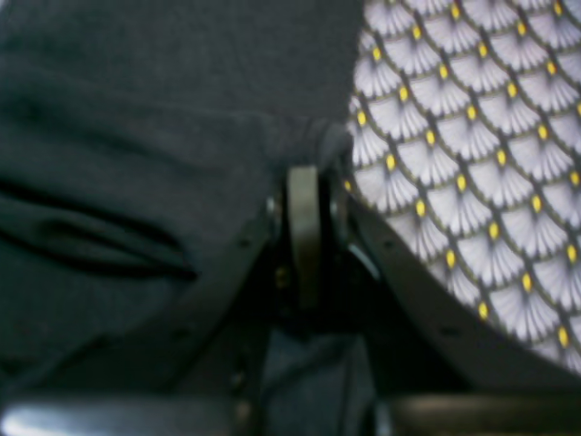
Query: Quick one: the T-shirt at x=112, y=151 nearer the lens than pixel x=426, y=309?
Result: no
